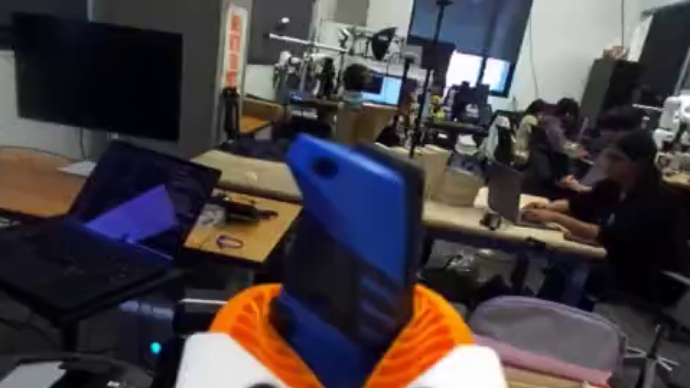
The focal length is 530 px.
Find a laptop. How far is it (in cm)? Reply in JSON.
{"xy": [71, 260], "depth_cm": 90.1}
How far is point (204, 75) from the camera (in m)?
2.723
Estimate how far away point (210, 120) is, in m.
2.792
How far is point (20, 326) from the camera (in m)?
2.120
